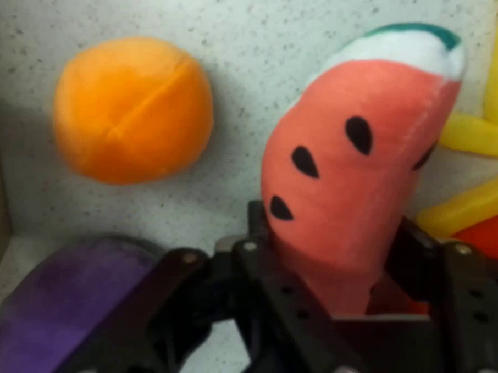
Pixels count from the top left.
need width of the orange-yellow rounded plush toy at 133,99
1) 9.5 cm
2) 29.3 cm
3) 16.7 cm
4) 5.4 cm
4
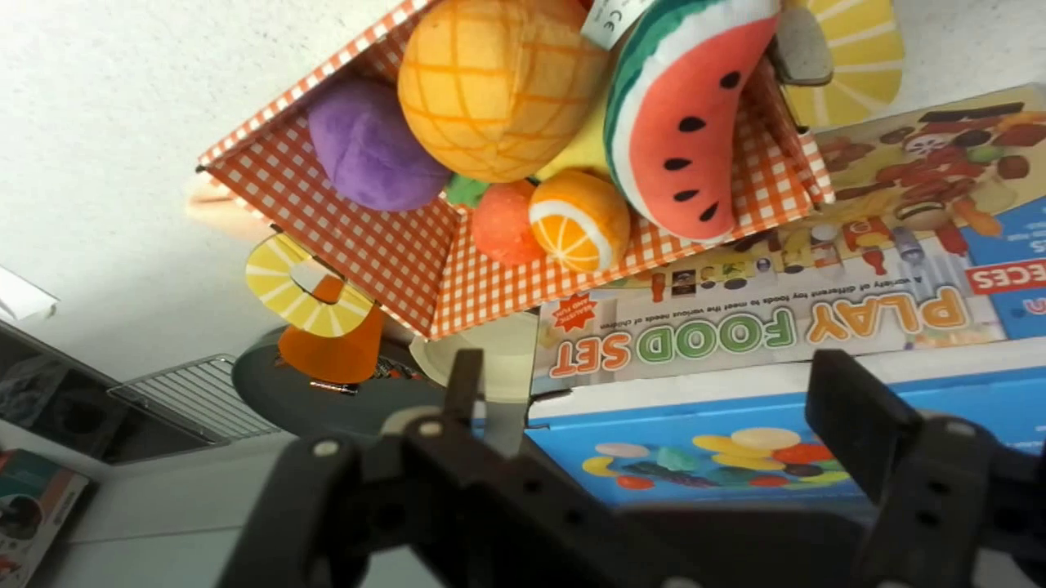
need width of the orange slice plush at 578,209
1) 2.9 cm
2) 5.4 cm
2
